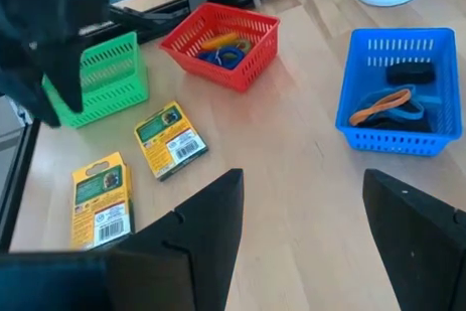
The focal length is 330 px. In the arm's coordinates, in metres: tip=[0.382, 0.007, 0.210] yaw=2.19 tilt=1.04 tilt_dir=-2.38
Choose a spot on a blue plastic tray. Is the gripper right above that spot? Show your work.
Blue plastic tray: at (382, 47)
Spot straight below the gripper: (351, 304)
Offset right in the image ≈ 0.078 m
Offset up in the image ≈ 0.276 m
Image right, in the arm's axes = (cos(yaw), sin(yaw)) = (cos(2.19), sin(2.19)) = (-0.580, 0.814)
Image up, in the arm's axes = (-sin(yaw), cos(yaw)) = (-0.814, -0.580)
Move = offset right × image right + offset up × image up = 0.078 × (-0.580, 0.814) + 0.276 × (-0.814, -0.580) = (-0.270, -0.097) m
Goal = tip + move = (0.382, 0.007) + (-0.270, -0.097) = (0.112, -0.090) m
Distance to move = √((-0.270)² + (-0.097)²) = 0.287 m
Lined up (within 0.02 m)? 0.287 ≥ 0.02, so no
